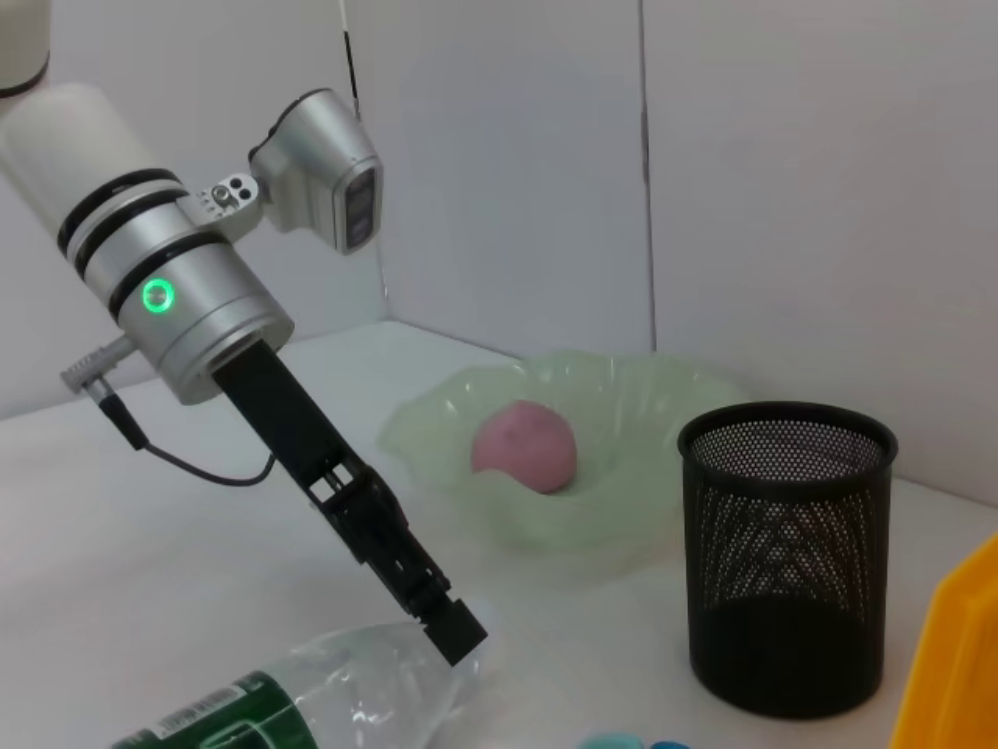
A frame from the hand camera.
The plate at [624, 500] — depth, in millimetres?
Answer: Its depth is about 503 mm.
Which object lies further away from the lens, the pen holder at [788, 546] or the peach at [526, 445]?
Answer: the peach
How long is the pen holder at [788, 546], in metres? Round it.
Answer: My estimate is 0.13 m.
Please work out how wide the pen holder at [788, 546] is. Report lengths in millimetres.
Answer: About 75 mm across.
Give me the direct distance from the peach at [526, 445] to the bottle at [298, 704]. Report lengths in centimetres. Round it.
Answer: About 25 cm, straight-line.
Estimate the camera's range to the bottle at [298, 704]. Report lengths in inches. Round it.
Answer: Depth: 13 in.
